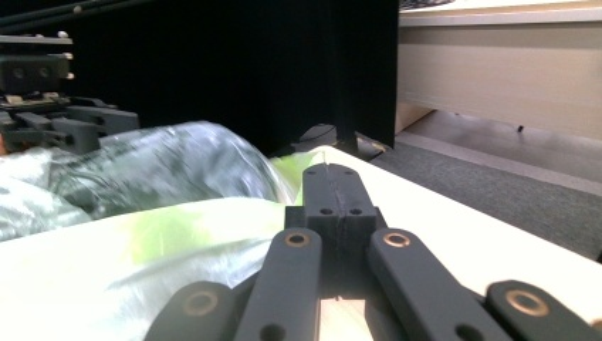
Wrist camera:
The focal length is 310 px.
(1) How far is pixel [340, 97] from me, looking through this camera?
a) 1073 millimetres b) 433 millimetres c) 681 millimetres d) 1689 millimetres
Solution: d
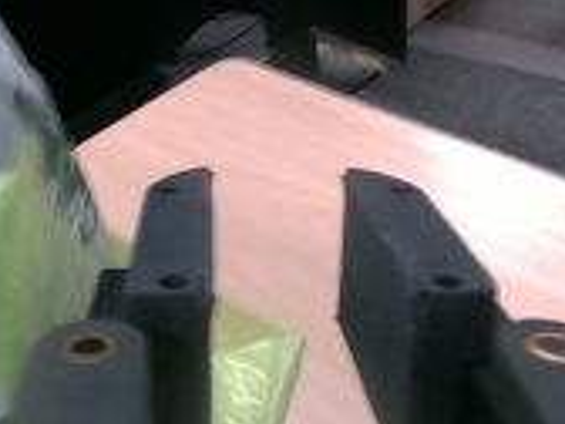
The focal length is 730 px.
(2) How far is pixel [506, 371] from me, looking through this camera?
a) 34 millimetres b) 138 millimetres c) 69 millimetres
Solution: c
